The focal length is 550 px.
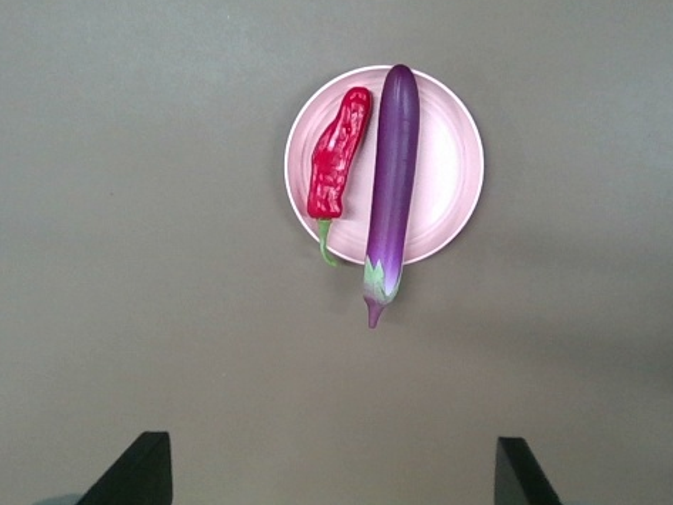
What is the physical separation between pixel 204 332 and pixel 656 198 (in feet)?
1.661

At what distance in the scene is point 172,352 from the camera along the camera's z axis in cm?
63.7

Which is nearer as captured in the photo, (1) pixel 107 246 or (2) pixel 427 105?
(2) pixel 427 105

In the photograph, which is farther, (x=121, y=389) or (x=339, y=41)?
(x=121, y=389)

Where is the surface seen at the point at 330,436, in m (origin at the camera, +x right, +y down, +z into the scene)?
(-0.006, 0.213, 0.638)

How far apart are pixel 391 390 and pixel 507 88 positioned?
346 millimetres

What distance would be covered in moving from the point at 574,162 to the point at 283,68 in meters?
0.310

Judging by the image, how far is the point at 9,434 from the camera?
2.234 feet

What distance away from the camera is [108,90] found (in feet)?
1.919

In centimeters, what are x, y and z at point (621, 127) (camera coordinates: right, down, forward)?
(28.7, -12.6, 53.9)

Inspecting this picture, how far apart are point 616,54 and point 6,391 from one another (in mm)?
770

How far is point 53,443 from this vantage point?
2.223 feet

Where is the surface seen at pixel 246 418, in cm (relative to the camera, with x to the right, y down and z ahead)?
(-10.4, 19.4, 64.5)

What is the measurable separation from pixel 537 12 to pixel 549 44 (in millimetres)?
33

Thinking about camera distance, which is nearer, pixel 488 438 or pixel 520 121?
pixel 520 121

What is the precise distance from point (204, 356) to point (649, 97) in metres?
0.546

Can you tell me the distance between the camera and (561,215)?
0.562 meters

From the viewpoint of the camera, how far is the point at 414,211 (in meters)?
0.568

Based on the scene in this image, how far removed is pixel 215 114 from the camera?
1.899ft

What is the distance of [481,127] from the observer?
1.815 ft

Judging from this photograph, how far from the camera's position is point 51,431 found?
0.675 m
